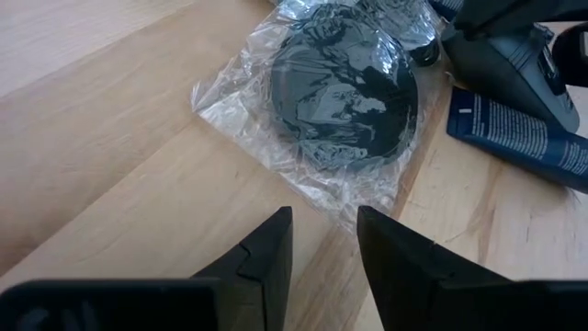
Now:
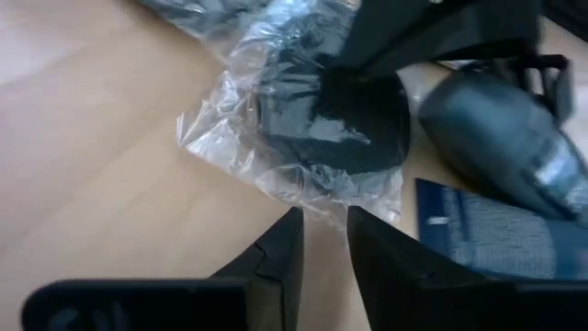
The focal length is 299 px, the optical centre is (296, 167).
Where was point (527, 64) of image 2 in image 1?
moved
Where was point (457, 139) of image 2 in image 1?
moved
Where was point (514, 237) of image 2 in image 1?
moved
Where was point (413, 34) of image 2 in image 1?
moved
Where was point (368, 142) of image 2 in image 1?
moved
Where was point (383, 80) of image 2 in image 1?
moved
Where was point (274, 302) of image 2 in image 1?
on the gripper
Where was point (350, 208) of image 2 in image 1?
on the gripper
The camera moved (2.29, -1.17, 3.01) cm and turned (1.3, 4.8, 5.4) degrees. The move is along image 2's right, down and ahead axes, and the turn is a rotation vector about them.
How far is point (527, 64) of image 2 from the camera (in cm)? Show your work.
In image 1: it moved, so can't triangulate
Depth ≈ 14.5 cm
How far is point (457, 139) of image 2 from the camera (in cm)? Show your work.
In image 1: it moved, so can't triangulate
Depth ≈ 13.4 cm
